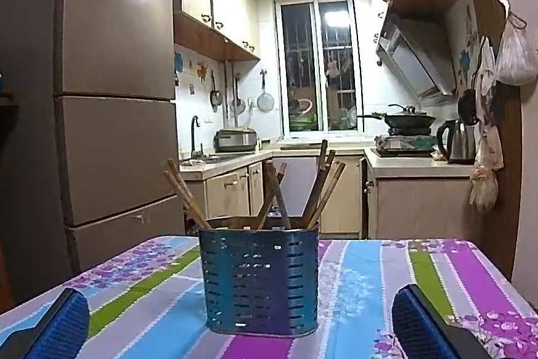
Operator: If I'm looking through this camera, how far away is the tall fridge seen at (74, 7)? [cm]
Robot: 88.8
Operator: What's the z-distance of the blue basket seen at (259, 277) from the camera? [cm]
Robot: 44.0
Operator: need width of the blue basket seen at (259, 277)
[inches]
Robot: 5.5
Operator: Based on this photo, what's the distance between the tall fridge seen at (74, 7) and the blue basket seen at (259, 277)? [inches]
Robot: 34.3
